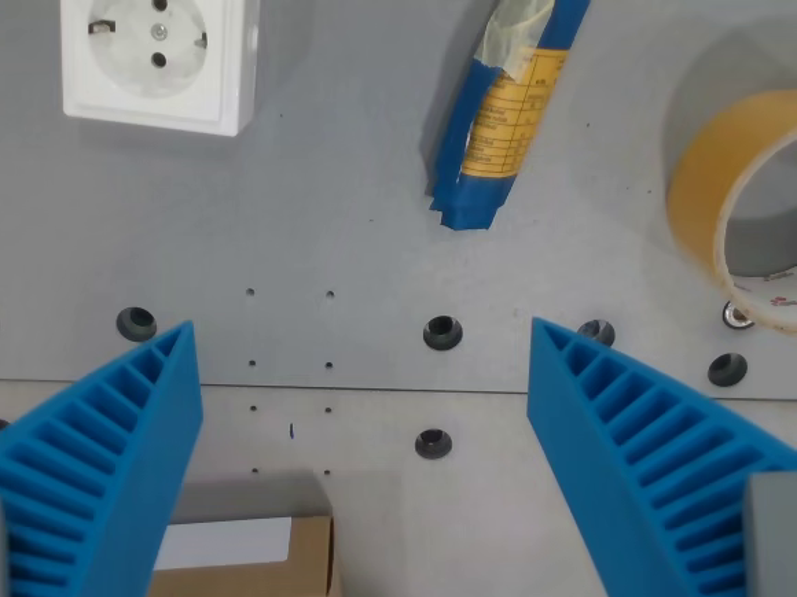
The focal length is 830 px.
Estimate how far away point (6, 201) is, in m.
0.354
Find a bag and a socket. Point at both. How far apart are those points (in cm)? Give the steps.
Bag: at (502, 117), depth ≈ 30.6 cm
Socket: at (161, 62), depth ≈ 29.9 cm
Difference in the image plane ≈ 12.4 cm
Depth difference = 30.6 - 29.9 = 0.7 cm
Straight-line distance = √(difference in the image plane² + depth difference²) = √(12.4² + 0.7²) = 12.4 cm
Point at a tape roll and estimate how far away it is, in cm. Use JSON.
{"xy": [728, 206], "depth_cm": 30.5}
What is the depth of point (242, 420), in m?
0.403
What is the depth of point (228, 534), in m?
0.411
